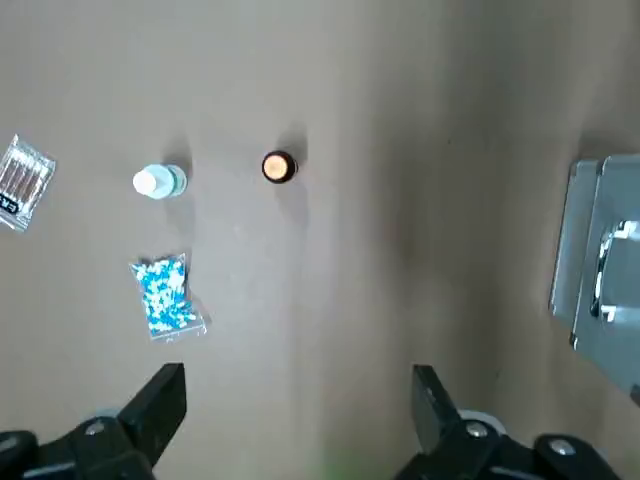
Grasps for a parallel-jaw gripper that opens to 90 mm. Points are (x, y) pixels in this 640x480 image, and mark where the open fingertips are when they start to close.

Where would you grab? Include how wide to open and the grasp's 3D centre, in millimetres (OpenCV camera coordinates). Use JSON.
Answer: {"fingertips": [[154, 161], [157, 202]], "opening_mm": 54, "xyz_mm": [-222, -85, 519]}

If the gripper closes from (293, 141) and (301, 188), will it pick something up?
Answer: No

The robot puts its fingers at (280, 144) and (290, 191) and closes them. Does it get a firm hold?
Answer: Yes

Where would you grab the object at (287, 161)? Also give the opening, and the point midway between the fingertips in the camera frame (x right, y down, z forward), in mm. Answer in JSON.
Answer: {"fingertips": [[279, 189], [283, 145]], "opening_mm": 57, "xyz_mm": [-54, -104, 522]}

